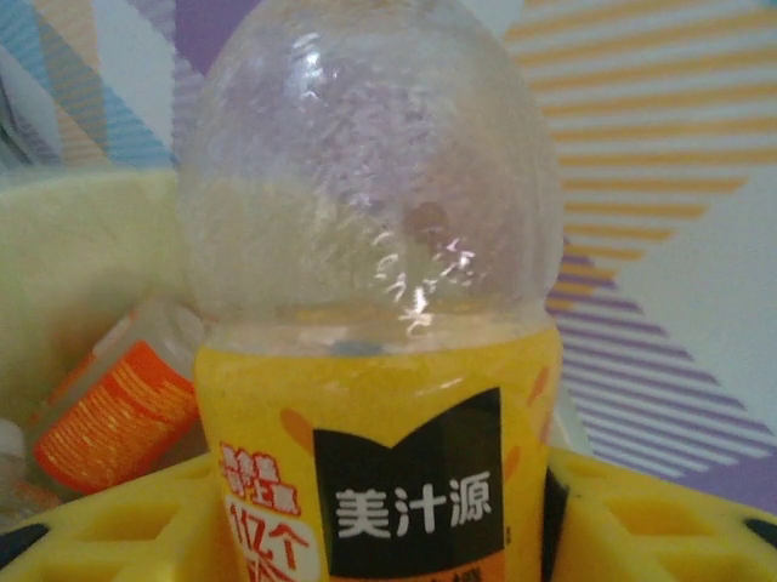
Operator: Please say whether the orange-labelled bottle seen at <115, 414> lies to the right of the robot's hand. True or false?
Robot: false
Operator: Is the bin seen at <85, 268> beyond where the jaws end up after a 58mm advance along their pointing direction? True or false?
Robot: true
Operator: To get my fingers lined up with the bin seen at <85, 268>, which way and how far do I move sideways?
Robot: left 123mm
Operator: Measured only along the gripper's pointing direction, how far away from the fingertips is the orange-labelled bottle seen at <115, 414>?
Robot: 90mm
